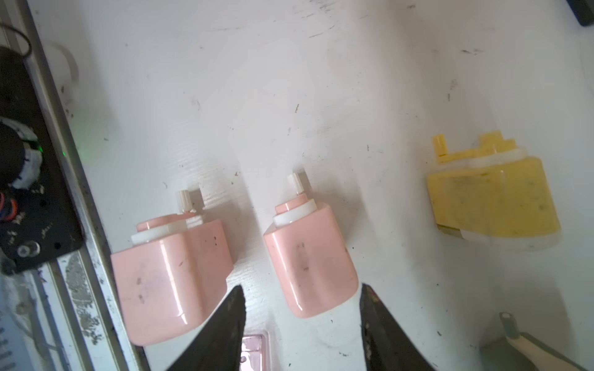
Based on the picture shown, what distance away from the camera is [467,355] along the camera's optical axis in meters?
0.226

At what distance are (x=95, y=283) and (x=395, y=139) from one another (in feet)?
1.106

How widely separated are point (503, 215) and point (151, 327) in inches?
10.18

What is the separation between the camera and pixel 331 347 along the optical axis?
8.55 inches

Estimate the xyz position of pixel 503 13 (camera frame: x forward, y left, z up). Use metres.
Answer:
(0.242, -0.238, 0.185)

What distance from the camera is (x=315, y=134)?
22.3 centimetres

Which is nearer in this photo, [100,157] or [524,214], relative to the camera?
[524,214]

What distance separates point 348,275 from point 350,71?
0.633ft

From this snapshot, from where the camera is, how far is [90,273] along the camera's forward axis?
205mm

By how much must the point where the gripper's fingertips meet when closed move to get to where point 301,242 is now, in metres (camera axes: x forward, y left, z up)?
(0.048, -0.001, 0.013)

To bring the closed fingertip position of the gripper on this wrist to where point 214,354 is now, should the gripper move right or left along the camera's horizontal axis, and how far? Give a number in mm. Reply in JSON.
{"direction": "left", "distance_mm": 28}

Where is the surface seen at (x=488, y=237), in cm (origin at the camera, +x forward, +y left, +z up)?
(17.1, -15.6, -4.2)

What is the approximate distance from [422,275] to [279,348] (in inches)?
6.60

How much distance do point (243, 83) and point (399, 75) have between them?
0.560 ft

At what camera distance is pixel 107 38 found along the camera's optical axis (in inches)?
8.36

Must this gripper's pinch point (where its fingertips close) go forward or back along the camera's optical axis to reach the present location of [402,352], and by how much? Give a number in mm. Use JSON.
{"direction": "back", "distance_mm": 32}

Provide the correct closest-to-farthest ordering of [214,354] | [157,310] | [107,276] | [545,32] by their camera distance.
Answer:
[214,354] < [157,310] < [107,276] < [545,32]

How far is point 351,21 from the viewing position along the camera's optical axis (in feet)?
0.753

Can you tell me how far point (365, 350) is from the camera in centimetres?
8.8

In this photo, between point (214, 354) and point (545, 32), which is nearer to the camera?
point (214, 354)

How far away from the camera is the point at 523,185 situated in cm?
14.7

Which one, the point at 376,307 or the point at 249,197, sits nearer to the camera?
the point at 376,307

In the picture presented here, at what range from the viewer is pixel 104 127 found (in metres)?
0.209

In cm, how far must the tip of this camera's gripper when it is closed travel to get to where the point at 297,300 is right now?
5.3

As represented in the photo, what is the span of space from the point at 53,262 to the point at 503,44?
1.728 feet

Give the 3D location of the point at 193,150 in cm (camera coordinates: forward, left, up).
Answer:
(21.4, 10.9, 3.1)

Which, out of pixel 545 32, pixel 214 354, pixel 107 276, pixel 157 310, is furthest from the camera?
pixel 545 32
